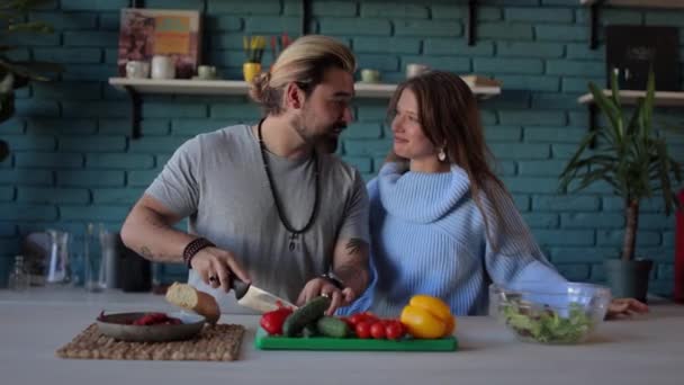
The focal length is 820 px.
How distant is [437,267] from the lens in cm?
236

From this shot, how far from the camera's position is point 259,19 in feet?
11.9

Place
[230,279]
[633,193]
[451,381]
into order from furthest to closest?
[633,193] > [230,279] > [451,381]

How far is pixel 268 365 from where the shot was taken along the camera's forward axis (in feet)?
4.64

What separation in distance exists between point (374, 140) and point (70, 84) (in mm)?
1352

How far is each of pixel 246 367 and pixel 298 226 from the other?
2.90 feet

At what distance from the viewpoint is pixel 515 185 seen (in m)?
3.70

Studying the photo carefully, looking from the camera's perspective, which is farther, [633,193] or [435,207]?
[633,193]

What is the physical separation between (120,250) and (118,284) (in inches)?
5.7

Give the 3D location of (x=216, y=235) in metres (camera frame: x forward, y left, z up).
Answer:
(2.22, 0.34, -0.12)

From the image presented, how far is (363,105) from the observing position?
3658 mm

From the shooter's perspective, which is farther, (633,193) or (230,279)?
(633,193)

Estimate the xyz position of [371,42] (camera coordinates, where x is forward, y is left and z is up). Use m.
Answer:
(3.65, -0.13, 0.67)

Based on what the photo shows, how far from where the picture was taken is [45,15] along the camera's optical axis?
3.59 m

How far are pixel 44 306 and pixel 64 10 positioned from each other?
1906 mm

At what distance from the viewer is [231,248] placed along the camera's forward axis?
2.21 meters

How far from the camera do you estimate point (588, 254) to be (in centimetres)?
371

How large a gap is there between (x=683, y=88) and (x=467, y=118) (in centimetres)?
171

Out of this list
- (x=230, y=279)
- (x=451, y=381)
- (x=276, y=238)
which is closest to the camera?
(x=451, y=381)

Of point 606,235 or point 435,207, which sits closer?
point 435,207

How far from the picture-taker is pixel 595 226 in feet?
12.2

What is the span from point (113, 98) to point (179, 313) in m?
2.12

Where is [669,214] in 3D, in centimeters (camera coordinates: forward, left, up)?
(347, -138, -9)
